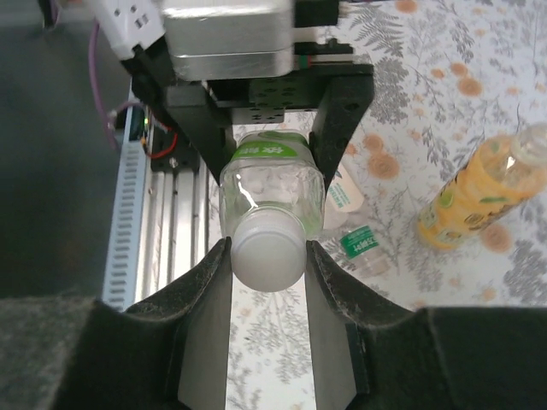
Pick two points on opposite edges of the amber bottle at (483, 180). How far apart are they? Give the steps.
True span ≈ 6.0 cm
Endpoints: (470, 159), (504, 213)
Span in the image = √((504 - 470)² + (213 - 159)²) = 64 px
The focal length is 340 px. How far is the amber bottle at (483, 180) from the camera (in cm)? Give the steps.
Depth = focal length × true span / span in the image = 340 × 6.0 / 64 = 31.9 cm
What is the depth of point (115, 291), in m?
0.423
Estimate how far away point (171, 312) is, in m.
0.071
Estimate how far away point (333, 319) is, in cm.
7.6
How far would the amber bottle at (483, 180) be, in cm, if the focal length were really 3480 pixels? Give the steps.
Depth = focal length × true span / span in the image = 3480 × 6.0 / 64 = 326.2 cm
